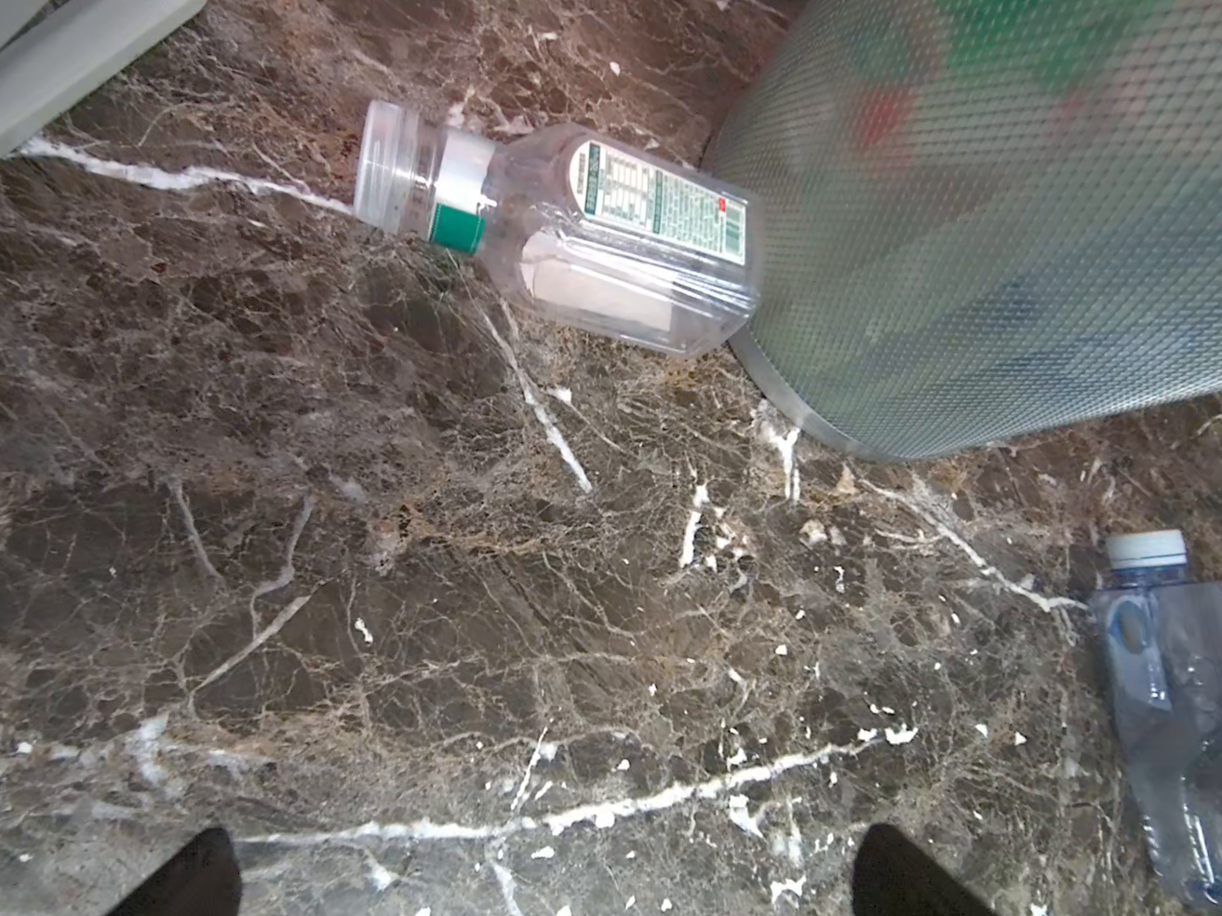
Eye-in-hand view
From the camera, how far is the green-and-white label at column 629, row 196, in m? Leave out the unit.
0.238
